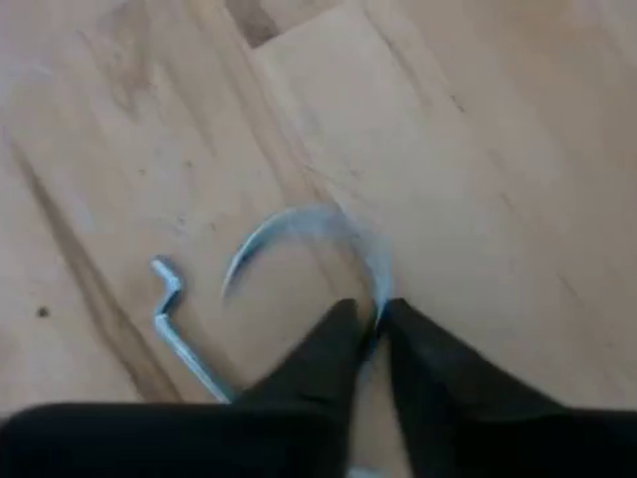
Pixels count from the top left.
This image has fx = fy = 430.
Question: What distance is point (x=613, y=404) from the camera at? Roughly is fine. Reply in plain English.
Answer: Looks like 90 mm.

Question: What is the depth value of point (x=155, y=198)? Roughly is fine. Reply in plain English.
Answer: 92 mm from the camera.

Question: How far off is point (x=564, y=152) from whoever took this picture? Roughly is fine. Reply in plain English.
Answer: It's 92 mm away.

